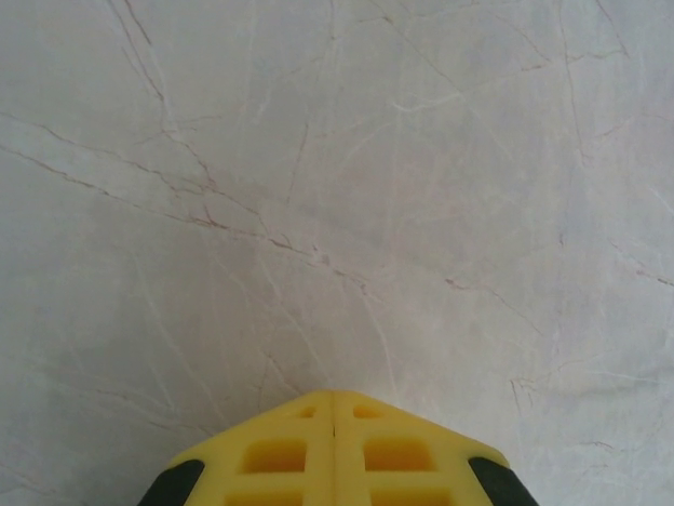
Distance of point (61, 421) from the lens?
8 cm
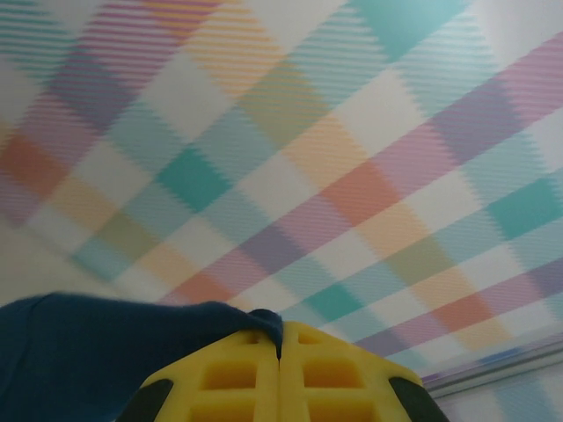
Distance of point (553, 294) from the lens?
61 cm
